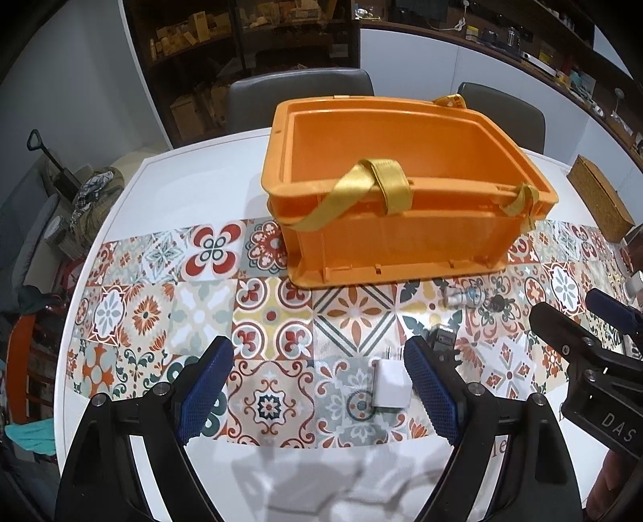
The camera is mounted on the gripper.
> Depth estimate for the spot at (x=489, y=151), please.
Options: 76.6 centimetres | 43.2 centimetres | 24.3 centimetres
24.3 centimetres
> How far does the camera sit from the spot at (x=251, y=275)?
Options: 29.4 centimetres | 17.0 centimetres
29.4 centimetres
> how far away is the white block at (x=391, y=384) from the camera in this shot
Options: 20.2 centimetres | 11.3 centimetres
20.2 centimetres
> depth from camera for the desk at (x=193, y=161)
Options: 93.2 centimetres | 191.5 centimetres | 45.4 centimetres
45.4 centimetres
